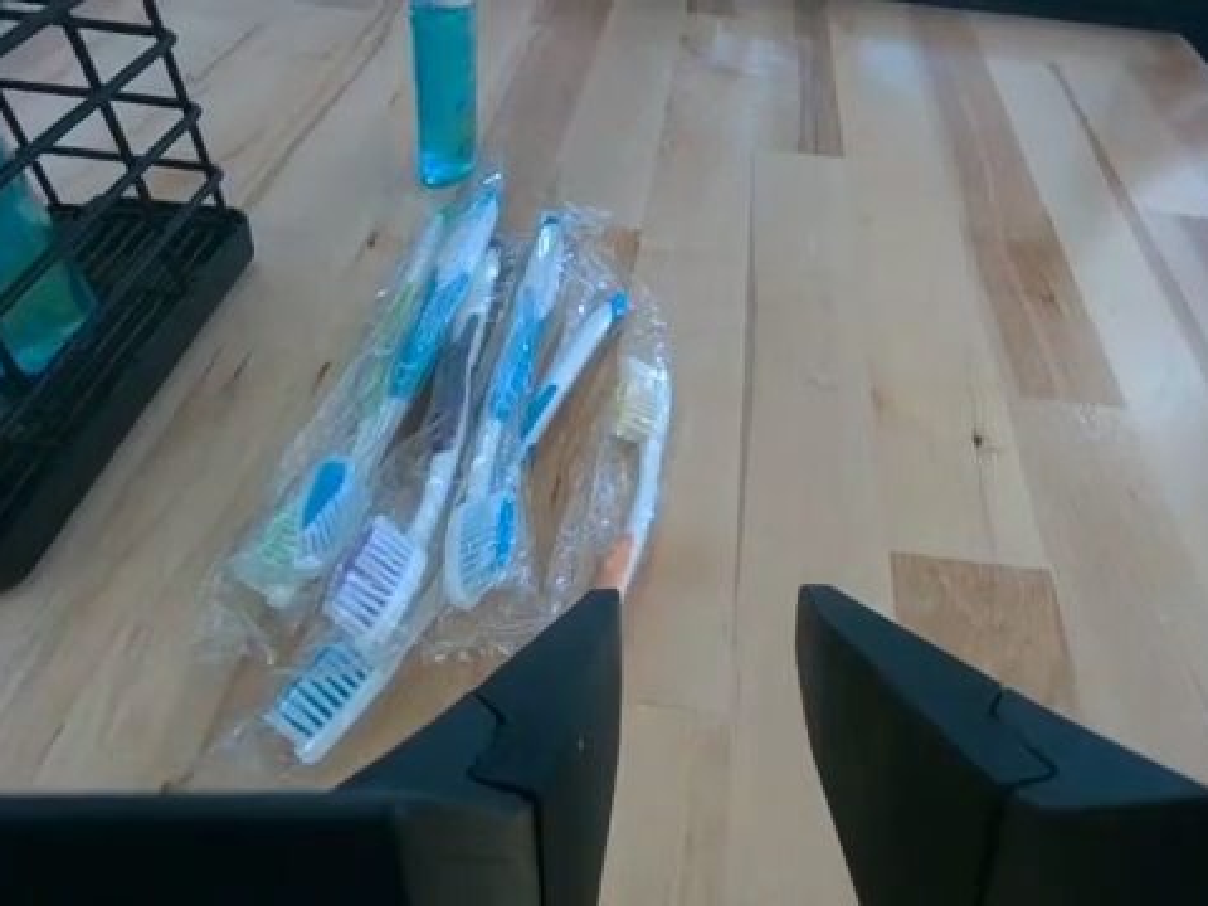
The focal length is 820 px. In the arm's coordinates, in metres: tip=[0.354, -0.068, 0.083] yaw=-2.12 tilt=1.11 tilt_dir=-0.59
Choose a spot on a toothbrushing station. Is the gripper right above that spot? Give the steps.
Toothbrushing station: at (71, 330)
Spot straight below the gripper: (658, 842)
Gap right in the picture ~ -0.170 m
Gap up in the picture ~ 0.124 m
Picture right, in the arm's axes = (cos(yaw), sin(yaw)) = (cos(-2.12), sin(-2.12)) = (-0.522, -0.853)
Picture up, in the arm's axes = (-sin(yaw), cos(yaw)) = (0.853, -0.522)
Move = gap right * picture right + gap up * picture up = -0.170 * (-0.522, -0.853) + 0.124 * (0.853, -0.522) = (0.195, 0.080) m
Goal = tip + move = (0.354, -0.068) + (0.195, 0.080) = (0.549, 0.012) m
Length of the move = sqrt(0.195**2 + 0.080**2) = 0.211 m
Lined up (within 0.02 m)? 0.211 >= 0.02, so no
